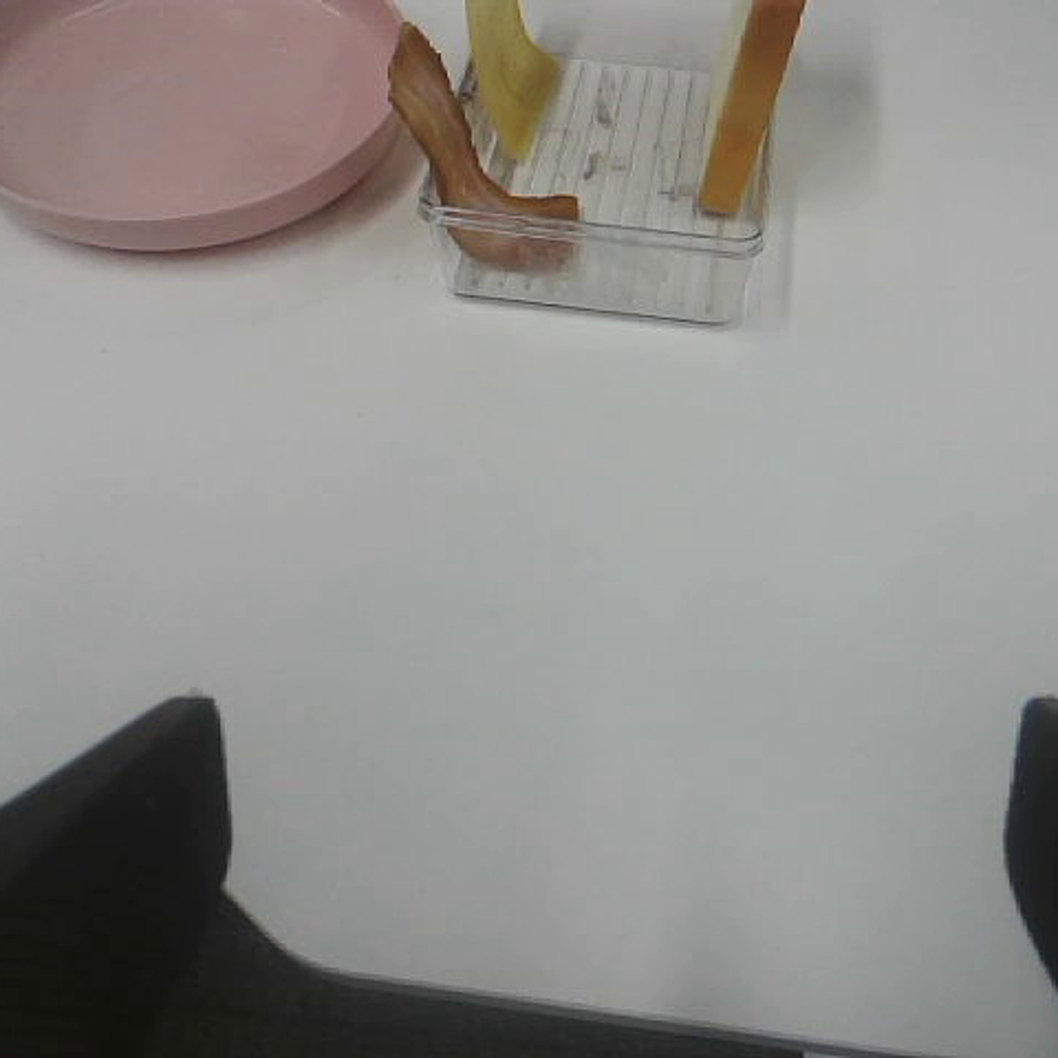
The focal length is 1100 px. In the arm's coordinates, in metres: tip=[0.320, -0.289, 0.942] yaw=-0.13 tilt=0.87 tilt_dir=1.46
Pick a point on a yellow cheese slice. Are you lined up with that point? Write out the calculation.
Yellow cheese slice: at (508, 67)
Spot straight below the gripper: (615, 975)
Offset right in the image ~ -0.047 m
Offset up in the image ~ 0.367 m
Image right, in the arm's axes = (cos(yaw), sin(yaw)) = (cos(-0.13), sin(-0.13)) = (0.992, -0.130)
Image up, in the arm's axes = (-sin(yaw), cos(yaw)) = (0.130, 0.992)
Move = offset right * image right + offset up * image up = -0.047 * (0.992, -0.130) + 0.367 * (0.130, 0.992) = (0.001, 0.370) m
New position = tip + move = (0.320, -0.289) + (0.001, 0.370) = (0.321, 0.081) m
Length of the move = sqrt(0.001**2 + 0.370**2) = 0.370 m
Lined up (within 0.02 m)? 0.370 >= 0.02, so no
